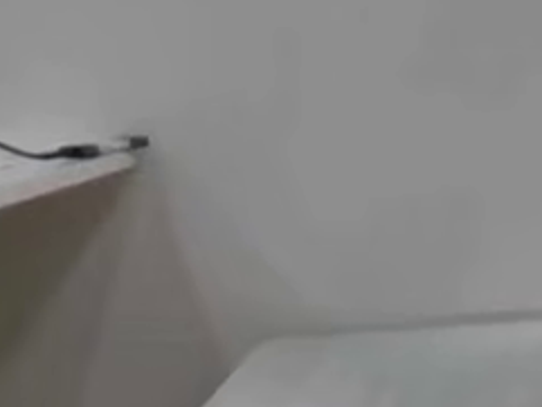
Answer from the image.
Query: How far is the surface at (7, 140) from me, looking through this camera, in m? Number only.
Result: 0.809
Query: Less than 1 m between the lens and the surface at (531, 158)?
Result: Yep
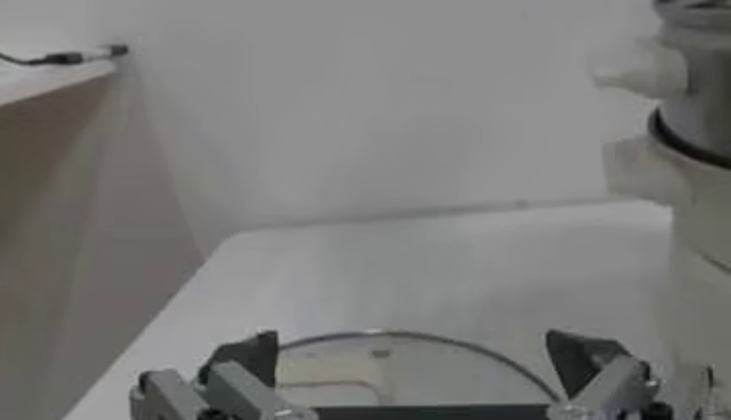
Query: How far is the surface at (261, 29) from me, looking through this camera, in m? Number only.
Result: 0.677
Query: Less than 0.3 m between the lens and the surface at (145, 121)?
Result: Nope
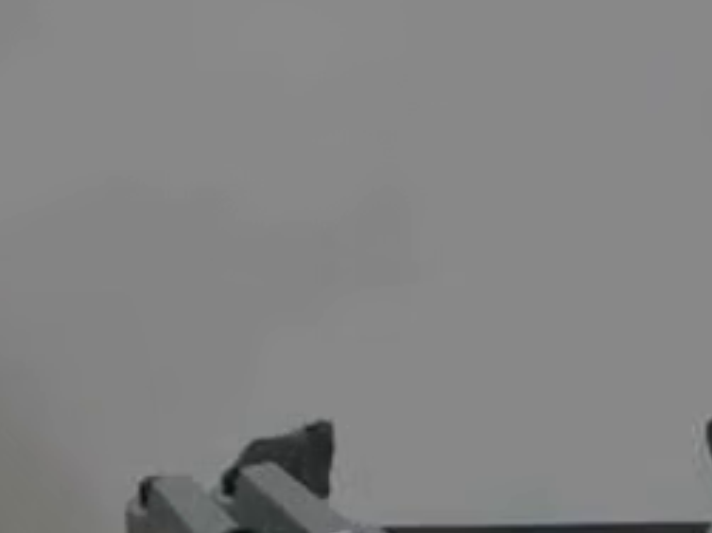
Query: How far is the surface at (202, 236) from me, looking through this camera, in m? Number only.
Result: 0.608
Query: Less than 0.9 m between the lens and the surface at (356, 228)?
Result: Yep
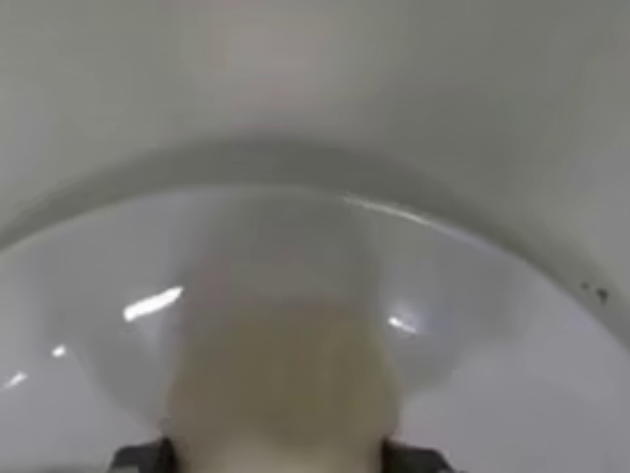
Query: How far is the surface at (70, 467) from me, looking through this camera, in m? Number only.
Result: 0.225
Query: Less than 0.4 m between the lens and the surface at (259, 123)?
Result: Yep
